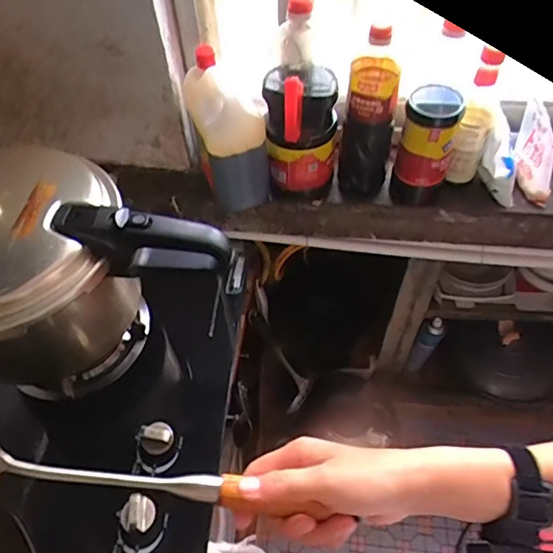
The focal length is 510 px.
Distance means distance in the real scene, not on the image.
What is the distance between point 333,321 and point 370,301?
130 mm

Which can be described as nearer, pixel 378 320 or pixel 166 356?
pixel 166 356

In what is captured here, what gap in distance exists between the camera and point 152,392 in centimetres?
88.2

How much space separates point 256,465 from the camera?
420mm

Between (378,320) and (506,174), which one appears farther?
(378,320)

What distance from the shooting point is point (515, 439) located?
4.670 feet

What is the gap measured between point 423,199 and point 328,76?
0.802 feet

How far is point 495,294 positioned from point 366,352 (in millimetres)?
366

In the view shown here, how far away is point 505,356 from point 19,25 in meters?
1.264

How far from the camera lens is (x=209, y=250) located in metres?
0.533

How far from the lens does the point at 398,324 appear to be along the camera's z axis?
127.8 centimetres

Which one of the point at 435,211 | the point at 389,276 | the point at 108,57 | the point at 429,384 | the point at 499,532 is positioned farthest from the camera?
the point at 429,384

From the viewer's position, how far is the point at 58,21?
68.8 centimetres

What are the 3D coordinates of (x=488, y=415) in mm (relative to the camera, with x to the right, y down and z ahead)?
(588, 387, 1405)

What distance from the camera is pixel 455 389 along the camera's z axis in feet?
4.595

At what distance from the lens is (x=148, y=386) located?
0.878 metres

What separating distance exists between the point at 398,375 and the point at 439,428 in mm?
204

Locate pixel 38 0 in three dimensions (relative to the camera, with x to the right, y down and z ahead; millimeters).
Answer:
(-315, -366, 671)

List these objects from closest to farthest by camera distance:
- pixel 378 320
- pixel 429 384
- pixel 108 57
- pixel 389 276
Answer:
1. pixel 108 57
2. pixel 389 276
3. pixel 378 320
4. pixel 429 384

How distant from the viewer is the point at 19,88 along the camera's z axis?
77.2 cm

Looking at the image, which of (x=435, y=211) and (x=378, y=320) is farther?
(x=378, y=320)

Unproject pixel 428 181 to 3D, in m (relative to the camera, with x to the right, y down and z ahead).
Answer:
(0.224, -0.139, 0.746)

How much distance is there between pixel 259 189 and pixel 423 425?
948 millimetres
